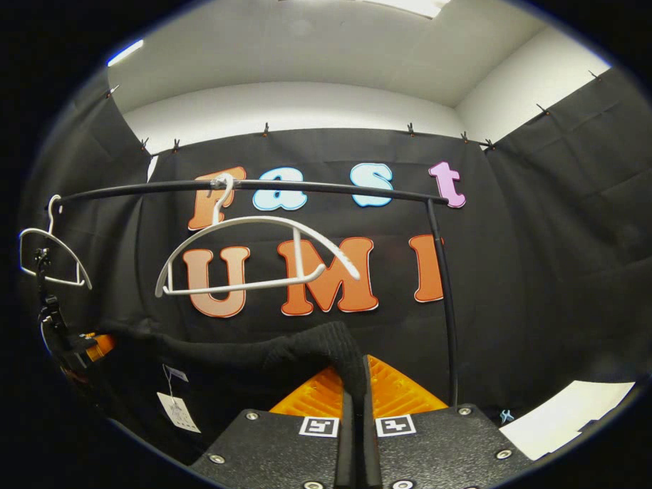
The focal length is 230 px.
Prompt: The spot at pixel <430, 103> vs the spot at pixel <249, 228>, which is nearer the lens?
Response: spot at pixel <249, 228>

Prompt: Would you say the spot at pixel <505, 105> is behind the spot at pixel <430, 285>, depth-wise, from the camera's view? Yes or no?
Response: Yes

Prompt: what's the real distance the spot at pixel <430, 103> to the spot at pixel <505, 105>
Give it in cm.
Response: 89.1

